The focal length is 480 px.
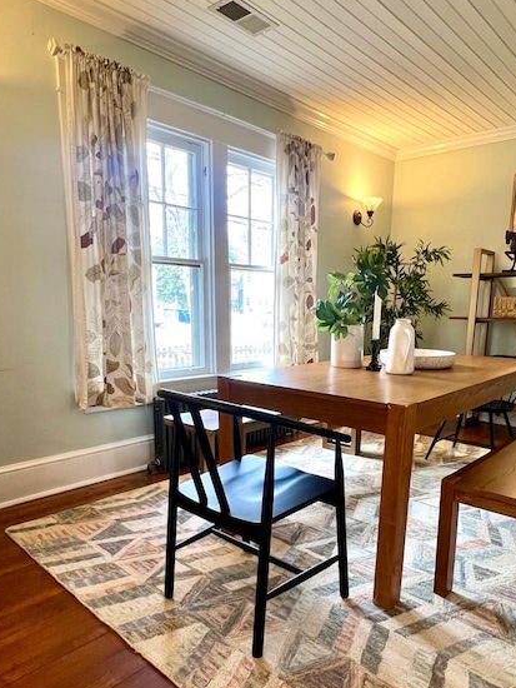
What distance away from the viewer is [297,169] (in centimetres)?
395

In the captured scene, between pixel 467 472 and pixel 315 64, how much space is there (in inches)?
111

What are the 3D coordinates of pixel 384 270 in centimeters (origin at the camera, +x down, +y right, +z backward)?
(-30, 55, -208)

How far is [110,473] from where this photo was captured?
293 cm

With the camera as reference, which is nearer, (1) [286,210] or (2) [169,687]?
(2) [169,687]

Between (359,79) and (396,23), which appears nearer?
(396,23)

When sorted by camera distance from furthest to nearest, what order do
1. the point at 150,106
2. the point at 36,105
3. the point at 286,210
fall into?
the point at 286,210 → the point at 150,106 → the point at 36,105

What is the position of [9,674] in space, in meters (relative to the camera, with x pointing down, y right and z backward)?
(0.97, -0.73, -1.32)

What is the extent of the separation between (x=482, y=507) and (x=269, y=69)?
3.10 metres

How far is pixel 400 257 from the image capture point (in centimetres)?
500

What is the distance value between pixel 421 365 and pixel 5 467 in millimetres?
2217

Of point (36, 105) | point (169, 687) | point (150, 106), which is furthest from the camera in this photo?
point (150, 106)

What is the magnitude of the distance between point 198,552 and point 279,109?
10.8 feet

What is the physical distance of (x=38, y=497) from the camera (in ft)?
8.57

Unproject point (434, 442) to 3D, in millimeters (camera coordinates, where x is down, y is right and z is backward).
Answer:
(706, 1255, -3260)

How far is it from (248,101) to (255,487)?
3.01m

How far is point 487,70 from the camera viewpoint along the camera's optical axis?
10.8ft

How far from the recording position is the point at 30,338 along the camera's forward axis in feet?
8.56

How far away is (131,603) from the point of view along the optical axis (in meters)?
1.63

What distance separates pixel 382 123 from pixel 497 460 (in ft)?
11.0

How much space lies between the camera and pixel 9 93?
2562 millimetres

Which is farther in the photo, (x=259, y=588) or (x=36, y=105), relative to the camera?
(x=36, y=105)

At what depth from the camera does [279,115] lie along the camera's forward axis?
12.8 ft
